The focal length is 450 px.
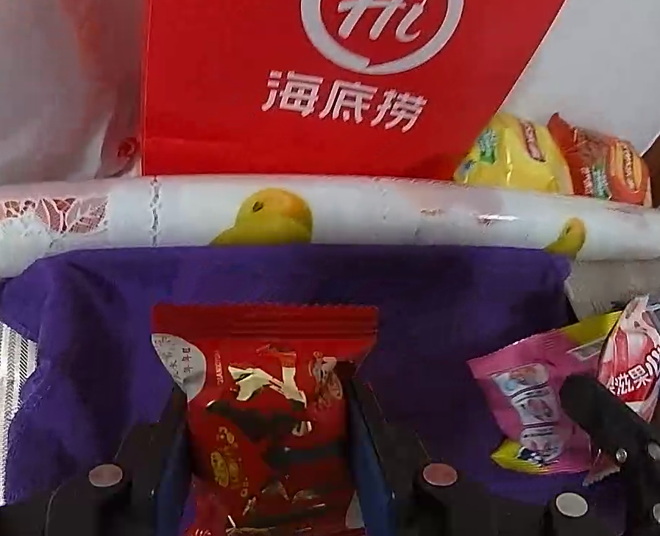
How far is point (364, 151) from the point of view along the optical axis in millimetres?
280

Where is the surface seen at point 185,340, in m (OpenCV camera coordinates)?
(-0.031, 0.016, 0.094)

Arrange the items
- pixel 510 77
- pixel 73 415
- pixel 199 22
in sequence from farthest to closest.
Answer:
pixel 510 77
pixel 199 22
pixel 73 415

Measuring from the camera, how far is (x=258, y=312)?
0.324 ft

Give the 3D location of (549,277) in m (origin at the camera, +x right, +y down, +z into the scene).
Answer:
(0.161, 0.006, 0.304)

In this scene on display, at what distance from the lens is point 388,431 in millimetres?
88

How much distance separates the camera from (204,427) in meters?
0.09

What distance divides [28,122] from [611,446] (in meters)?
0.29

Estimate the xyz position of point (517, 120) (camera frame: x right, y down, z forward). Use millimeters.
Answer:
(182, -139, 388)

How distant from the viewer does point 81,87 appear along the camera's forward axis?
0.20 metres

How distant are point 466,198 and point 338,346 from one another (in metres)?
0.21

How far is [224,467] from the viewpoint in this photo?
0.284ft

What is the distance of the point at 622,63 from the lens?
0.40 metres

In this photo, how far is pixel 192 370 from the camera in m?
0.09

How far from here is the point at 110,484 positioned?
0.07 metres

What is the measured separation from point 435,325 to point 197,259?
0.497 feet

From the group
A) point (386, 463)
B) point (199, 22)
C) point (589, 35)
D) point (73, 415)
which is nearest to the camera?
point (386, 463)

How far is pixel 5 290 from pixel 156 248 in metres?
0.09

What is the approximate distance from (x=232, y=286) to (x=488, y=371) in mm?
149

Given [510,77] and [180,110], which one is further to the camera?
[510,77]

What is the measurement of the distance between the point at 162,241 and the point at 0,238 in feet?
0.27

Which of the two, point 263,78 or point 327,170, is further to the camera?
point 327,170

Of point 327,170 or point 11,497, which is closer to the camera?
point 11,497
